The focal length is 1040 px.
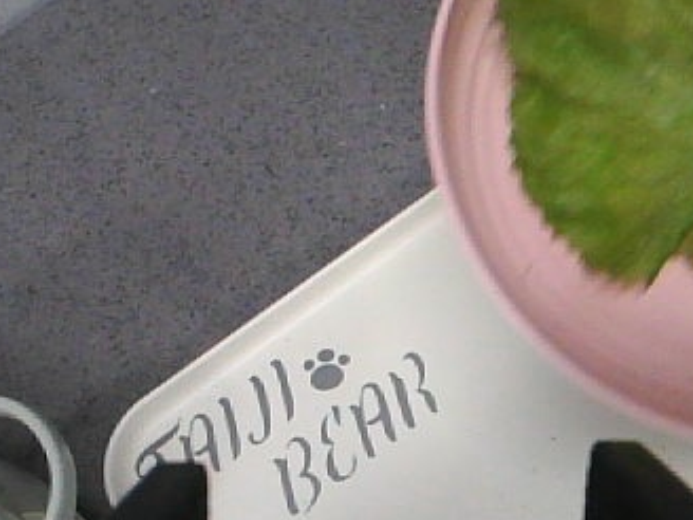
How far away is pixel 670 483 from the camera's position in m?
0.106

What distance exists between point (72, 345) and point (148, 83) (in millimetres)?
155

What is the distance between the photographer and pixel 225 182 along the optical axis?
1.768 feet

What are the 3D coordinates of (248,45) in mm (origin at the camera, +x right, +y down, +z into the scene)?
(-54, -118, 576)

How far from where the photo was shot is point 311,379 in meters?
0.472

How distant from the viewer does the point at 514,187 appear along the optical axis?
0.314 m

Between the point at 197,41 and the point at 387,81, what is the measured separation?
0.387 feet

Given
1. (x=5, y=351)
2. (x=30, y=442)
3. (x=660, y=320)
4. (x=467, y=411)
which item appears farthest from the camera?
(x=5, y=351)

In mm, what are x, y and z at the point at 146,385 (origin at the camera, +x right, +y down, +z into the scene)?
(-94, 59, 499)

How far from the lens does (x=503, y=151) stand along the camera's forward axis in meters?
0.315

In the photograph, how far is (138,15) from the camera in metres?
0.608

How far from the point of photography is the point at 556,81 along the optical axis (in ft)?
1.019

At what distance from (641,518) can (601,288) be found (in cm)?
22.0

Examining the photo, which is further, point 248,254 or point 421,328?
point 248,254

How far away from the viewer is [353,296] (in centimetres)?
48.4

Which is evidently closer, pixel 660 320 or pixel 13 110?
pixel 660 320

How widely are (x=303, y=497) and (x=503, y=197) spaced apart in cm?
19.5

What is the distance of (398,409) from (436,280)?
0.062 metres

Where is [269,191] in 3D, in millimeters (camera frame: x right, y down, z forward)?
(-39, -35, 529)

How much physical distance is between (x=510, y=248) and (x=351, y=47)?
0.897ft

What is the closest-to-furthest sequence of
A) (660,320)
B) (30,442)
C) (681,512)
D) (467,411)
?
1. (681,512)
2. (660,320)
3. (467,411)
4. (30,442)

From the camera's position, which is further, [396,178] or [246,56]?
[246,56]

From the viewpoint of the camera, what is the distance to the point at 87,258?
0.541 meters
